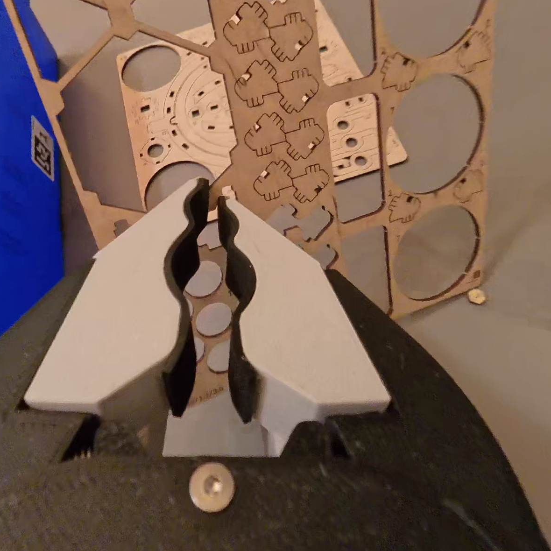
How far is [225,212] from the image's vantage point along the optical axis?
11.8 cm

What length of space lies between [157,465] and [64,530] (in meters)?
0.013

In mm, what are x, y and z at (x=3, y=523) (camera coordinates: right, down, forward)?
(-34, 31, 46)

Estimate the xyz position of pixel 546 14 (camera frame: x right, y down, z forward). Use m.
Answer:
(0.191, -0.192, 0.286)

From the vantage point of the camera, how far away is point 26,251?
0.194 m

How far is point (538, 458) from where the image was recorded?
21.2 centimetres

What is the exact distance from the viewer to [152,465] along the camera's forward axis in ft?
0.176

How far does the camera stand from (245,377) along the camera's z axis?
0.077 metres

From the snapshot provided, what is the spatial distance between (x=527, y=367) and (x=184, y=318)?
0.206 meters

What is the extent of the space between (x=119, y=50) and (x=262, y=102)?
250 mm

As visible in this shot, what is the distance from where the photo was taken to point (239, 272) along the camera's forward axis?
0.105m

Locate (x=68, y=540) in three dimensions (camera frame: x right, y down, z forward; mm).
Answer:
(-26, 31, 46)

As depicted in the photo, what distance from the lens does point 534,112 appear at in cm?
26.4

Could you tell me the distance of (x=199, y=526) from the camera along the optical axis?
50 millimetres

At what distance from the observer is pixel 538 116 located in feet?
0.863
